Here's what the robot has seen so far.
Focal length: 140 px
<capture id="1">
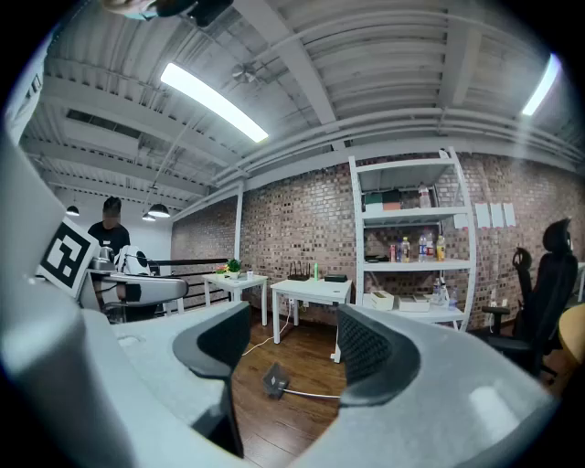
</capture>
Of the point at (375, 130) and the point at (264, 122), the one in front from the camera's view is the point at (375, 130).
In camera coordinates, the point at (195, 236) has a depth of 3.69 m.
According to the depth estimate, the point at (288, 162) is 2.25 m from the camera.
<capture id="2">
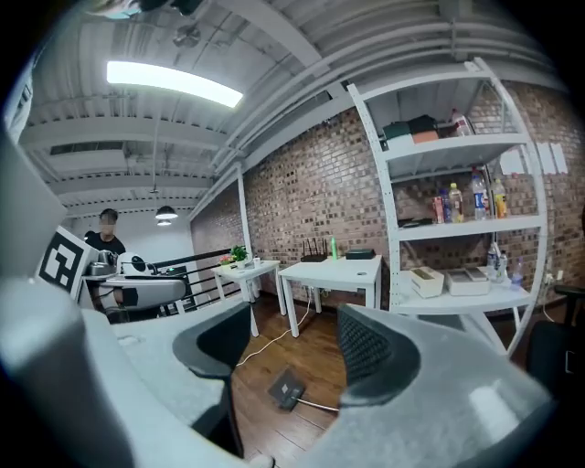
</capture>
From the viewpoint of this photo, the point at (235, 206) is 2.71 m away.
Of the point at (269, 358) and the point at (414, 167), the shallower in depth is the point at (414, 167).
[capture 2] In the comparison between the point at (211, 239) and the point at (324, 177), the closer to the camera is the point at (324, 177).
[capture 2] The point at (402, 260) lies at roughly 1.07 m from the camera.
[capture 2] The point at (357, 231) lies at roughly 1.32 m from the camera.
